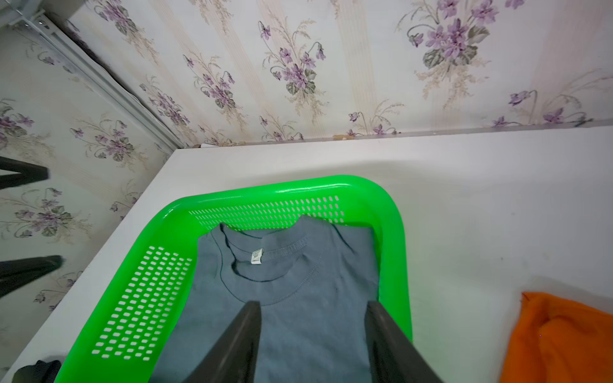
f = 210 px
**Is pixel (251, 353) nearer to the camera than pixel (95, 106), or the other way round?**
pixel (251, 353)

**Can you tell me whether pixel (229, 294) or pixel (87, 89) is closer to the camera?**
That would be pixel (229, 294).

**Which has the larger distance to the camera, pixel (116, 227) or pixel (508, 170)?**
I think pixel (116, 227).

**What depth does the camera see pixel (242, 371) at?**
0.080 m from the camera.

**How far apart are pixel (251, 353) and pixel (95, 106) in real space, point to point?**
Roughly 0.753 m.

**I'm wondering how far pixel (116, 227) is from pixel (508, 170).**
Estimated: 0.873 m.

